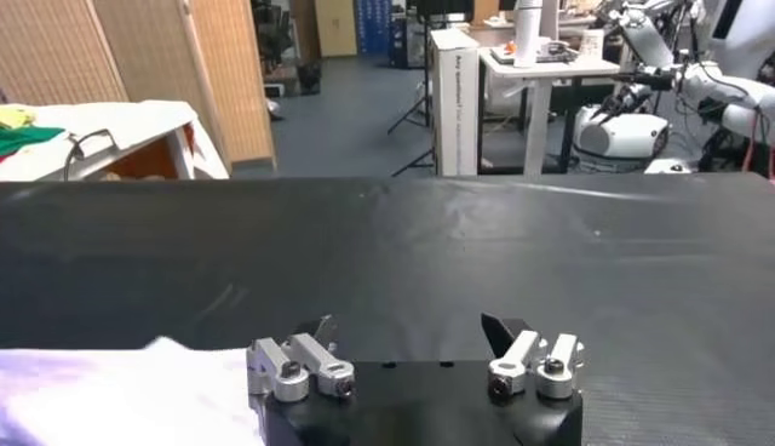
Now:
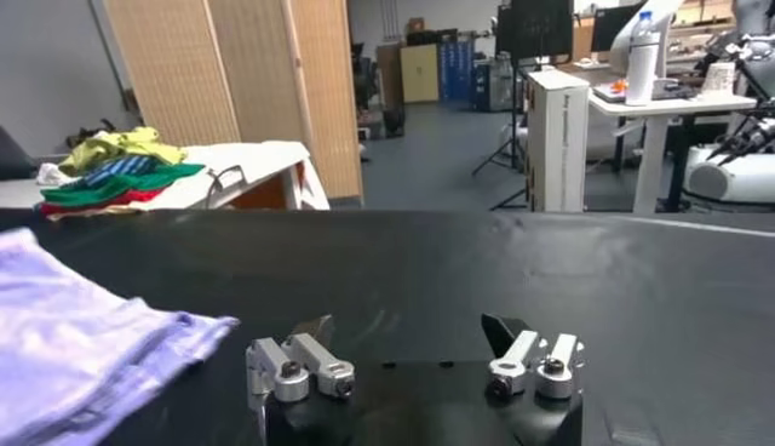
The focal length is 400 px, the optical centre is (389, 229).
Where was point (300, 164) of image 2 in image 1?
[188, 126]
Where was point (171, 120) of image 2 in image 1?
[34, 72]
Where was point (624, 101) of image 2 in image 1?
[513, 63]
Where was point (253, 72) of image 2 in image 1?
[134, 17]
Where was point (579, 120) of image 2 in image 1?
[471, 81]
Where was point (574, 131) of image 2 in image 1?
[466, 92]
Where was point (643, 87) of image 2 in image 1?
[528, 50]
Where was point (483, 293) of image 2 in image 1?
[332, 262]
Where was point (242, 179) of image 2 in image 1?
[113, 145]
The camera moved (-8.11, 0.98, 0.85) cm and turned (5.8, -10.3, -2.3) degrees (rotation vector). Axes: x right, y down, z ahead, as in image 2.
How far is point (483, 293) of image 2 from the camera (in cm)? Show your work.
Same point in image 1: (332, 262)
Lens distortion: small
Without the rotation = (332, 262) rotated by (-5.8, 10.3, 2.3) degrees = (402, 302)
Parallax in x = 402 - 483 = -81 px
Pixels from centre = 402 - 389 = 13 px
Depth = (focal length * move right - pixels from centre * move ahead) / parallax = (400 * (-8.11) - 13 * 0.85) / (-81) = (-3244 - 11.05) / (-81) = -3255.05 / (-81) = 40.2 cm
